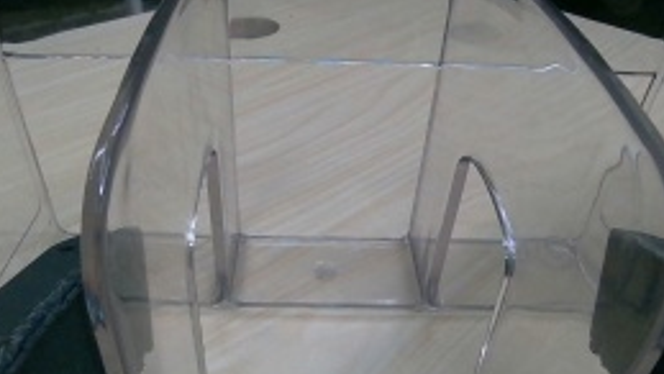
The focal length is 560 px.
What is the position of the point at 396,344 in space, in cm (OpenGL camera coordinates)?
(2.3, -5.8, -20.2)

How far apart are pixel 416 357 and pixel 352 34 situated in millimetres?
114

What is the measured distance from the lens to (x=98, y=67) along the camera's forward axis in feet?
0.623

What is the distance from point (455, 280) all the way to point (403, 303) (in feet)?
0.073

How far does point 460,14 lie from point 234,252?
12.7 cm

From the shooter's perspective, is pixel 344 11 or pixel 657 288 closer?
pixel 657 288

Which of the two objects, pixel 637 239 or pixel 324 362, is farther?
pixel 324 362

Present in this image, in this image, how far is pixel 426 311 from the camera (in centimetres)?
21.5

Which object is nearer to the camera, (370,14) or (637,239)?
(637,239)

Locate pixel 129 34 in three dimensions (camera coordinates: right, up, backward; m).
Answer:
(-0.066, 0.050, -0.183)

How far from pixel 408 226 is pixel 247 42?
10.4 centimetres

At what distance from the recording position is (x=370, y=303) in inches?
8.55

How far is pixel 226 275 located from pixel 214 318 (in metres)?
0.020

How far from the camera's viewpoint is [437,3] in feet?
0.592

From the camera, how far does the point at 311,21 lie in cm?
18.4

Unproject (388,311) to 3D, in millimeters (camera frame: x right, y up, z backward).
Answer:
(22, -48, -214)

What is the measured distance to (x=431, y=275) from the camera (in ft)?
0.715

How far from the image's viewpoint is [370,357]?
0.196 meters

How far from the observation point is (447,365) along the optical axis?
195 mm

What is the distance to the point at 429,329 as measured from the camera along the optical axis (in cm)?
20.8
